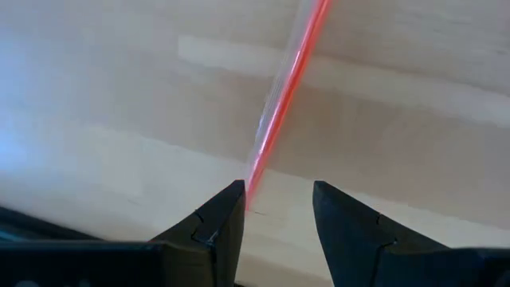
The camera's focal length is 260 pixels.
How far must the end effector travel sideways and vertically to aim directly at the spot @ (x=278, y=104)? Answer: Left by 0.0 centimeters, up by 3.2 centimeters
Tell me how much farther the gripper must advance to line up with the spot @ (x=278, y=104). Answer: Roughly 2.8 centimeters
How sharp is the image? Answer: The image is somewhat blurry and low in detail.
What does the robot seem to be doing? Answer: reaching for a thin red object
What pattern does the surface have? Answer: wood-like bands in light and darker tan
